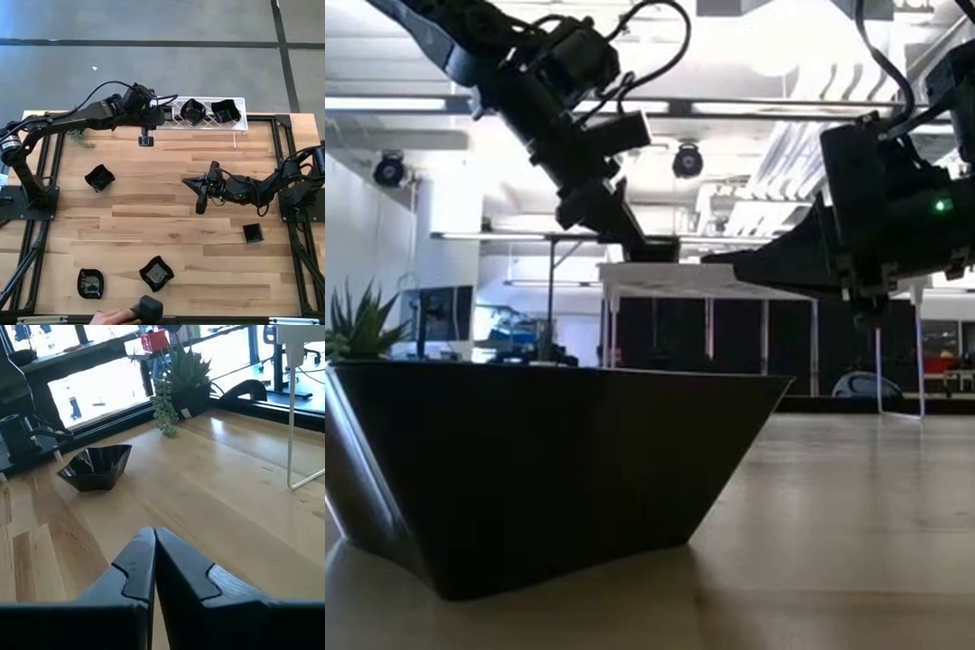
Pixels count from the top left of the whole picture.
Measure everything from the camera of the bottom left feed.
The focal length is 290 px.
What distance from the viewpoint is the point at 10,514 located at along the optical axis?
1.283 ft

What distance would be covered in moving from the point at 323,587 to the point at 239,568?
57 millimetres

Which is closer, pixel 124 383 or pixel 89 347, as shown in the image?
pixel 89 347

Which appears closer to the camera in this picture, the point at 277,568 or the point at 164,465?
the point at 277,568

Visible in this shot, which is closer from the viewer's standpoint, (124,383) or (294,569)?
(294,569)

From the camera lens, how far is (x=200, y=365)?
52.3cm

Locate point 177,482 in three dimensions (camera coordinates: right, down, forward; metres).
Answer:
(0.018, -0.006, 0.376)

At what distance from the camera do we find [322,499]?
11.56 inches

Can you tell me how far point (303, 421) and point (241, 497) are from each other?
0.187 metres

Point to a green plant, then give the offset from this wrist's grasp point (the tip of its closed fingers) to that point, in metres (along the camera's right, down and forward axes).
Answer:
[179, 375], offset (0.030, -0.217, 0.410)

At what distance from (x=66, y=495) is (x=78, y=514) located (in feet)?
0.200

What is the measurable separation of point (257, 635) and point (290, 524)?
0.256 metres

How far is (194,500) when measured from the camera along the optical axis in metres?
0.336

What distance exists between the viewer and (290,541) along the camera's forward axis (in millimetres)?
257

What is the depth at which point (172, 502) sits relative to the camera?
0.341 meters

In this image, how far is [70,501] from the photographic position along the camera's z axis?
0.389 meters

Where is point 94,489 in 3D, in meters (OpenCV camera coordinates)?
(-0.096, 0.003, 0.402)

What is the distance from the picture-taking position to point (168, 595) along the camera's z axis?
3.21 inches
